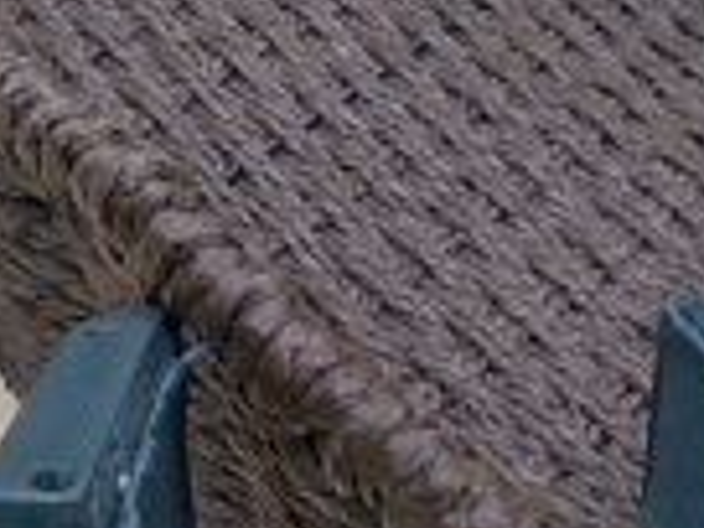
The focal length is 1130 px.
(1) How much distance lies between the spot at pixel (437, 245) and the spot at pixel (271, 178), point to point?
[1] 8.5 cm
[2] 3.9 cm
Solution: 2
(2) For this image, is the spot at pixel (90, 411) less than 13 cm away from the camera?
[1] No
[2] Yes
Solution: 2
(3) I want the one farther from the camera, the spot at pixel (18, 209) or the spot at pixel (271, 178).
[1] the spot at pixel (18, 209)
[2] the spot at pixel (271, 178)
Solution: 2
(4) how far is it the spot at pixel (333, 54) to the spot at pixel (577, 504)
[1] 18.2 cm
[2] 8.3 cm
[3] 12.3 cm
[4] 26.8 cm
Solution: 3
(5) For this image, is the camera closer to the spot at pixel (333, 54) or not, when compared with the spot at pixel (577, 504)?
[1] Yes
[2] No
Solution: 2
